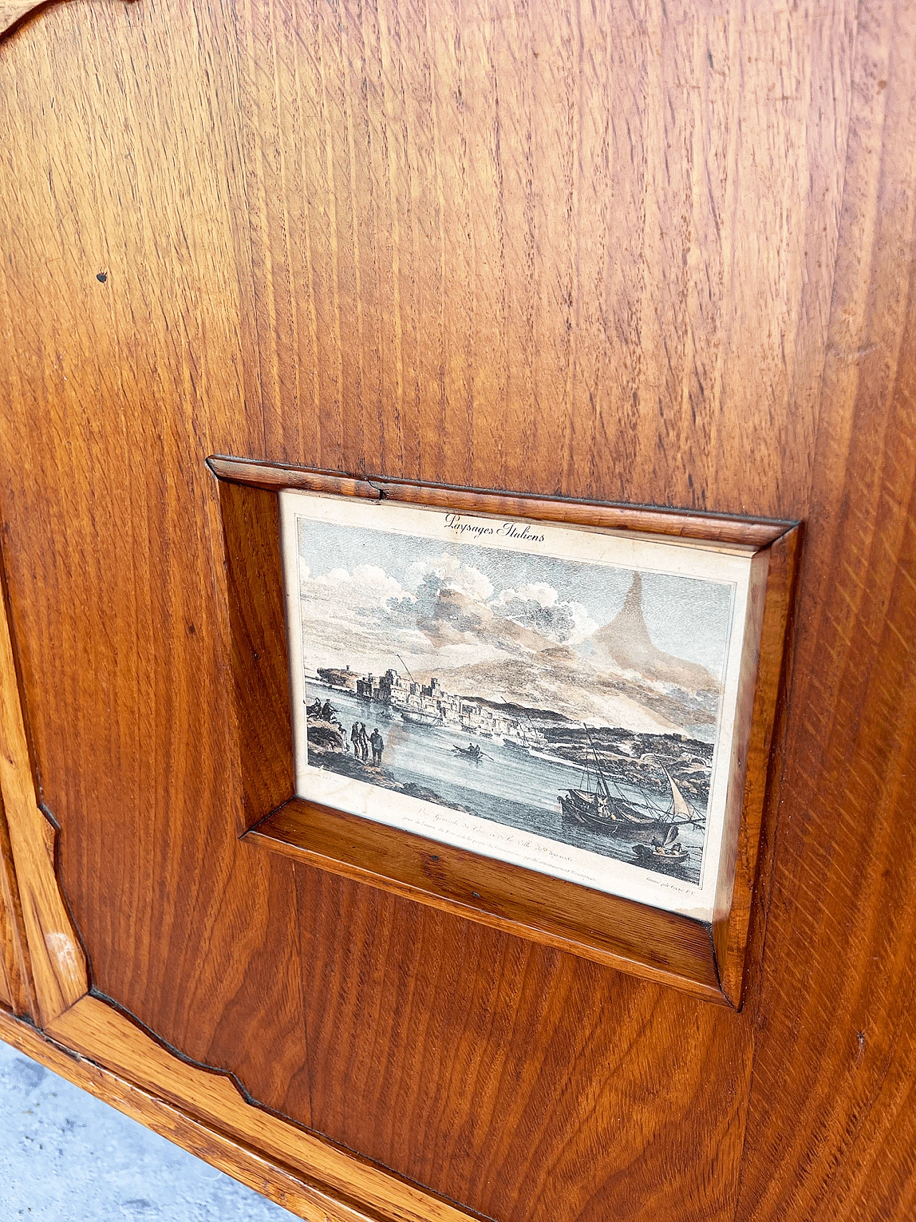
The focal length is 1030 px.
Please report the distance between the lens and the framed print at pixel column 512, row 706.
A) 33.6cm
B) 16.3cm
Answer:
A)
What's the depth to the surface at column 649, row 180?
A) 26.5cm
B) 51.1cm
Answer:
A)
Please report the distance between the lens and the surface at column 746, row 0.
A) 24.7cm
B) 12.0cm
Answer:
A)
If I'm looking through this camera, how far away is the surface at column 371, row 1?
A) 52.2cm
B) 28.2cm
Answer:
B)
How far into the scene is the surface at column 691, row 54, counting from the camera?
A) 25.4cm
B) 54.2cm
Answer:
A)
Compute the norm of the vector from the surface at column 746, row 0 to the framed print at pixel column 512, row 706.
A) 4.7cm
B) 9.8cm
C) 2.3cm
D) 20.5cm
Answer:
D)
